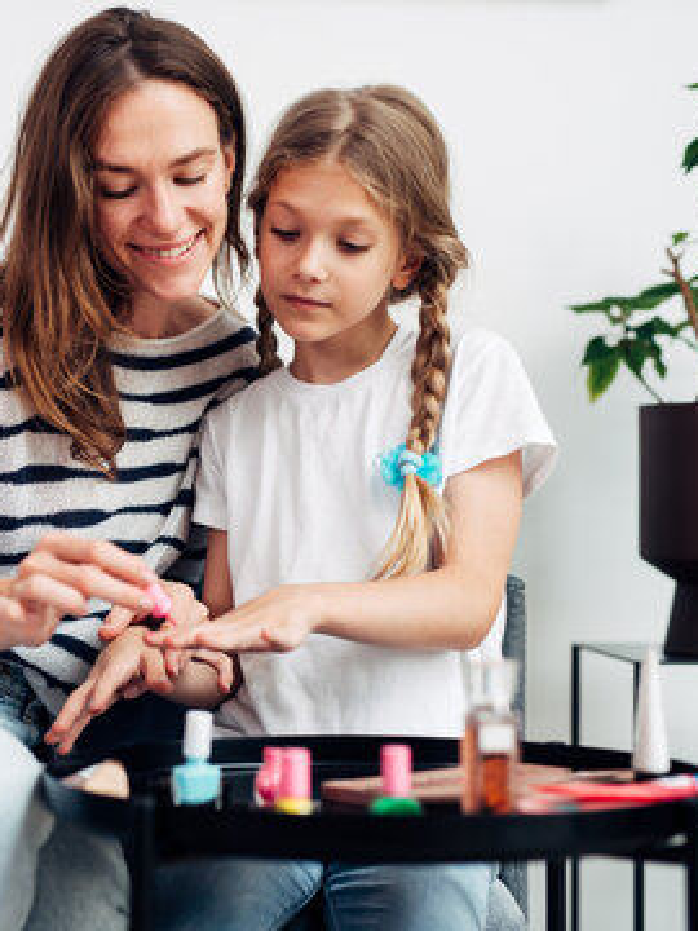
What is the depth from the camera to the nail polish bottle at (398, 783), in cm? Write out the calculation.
Opposite edges: (394, 743), (394, 814)
True size across the line of sight ≈ 4.3 cm
Apparent size = 814 − 743 = 71 px
Focal length ≈ 1430 px
Distance = focal length × true size / apparent size = 1430 × 4.3 / 71 = 86.6 cm
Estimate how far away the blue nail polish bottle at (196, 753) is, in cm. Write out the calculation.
Opposite edges: (196, 709), (196, 805)
True size across the line of sight ≈ 6.1 cm
Apparent size = 805 − 709 = 96 px
Distance = focal length × true size / apparent size = 1430 × 6.1 / 96 = 90.9 cm
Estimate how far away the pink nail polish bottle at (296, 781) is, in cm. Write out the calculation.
Opposite edges: (299, 747), (293, 814)
True size across the line of sight ≈ 4.2 cm
Apparent size = √((299 − 293)² + (814 − 747)²) = 67 px
Distance = focal length × true size / apparent size = 1430 × 4.2 / 67 = 89.6 cm
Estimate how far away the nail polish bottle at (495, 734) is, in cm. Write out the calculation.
Opposite edges: (490, 655), (490, 813)
True size across the line of sight ≈ 9.2 cm
Apparent size = 813 − 655 = 158 px
Distance = focal length × true size / apparent size = 1430 × 9.2 / 158 = 83.3 cm
